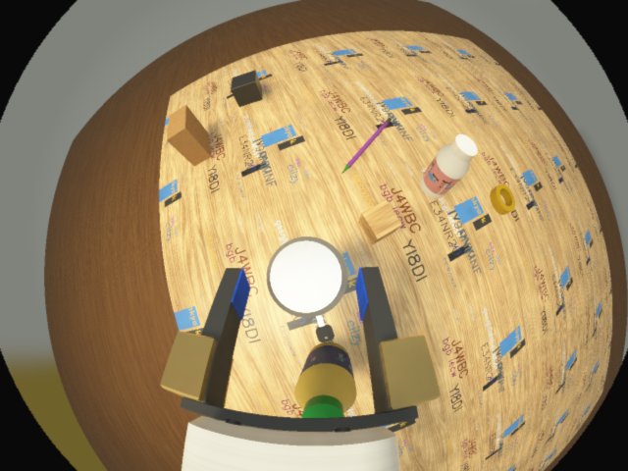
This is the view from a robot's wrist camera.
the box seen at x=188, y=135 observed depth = 26 centimetres
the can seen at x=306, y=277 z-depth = 13 centimetres
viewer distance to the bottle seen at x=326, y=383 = 13 centimetres
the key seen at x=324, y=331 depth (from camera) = 24 centimetres
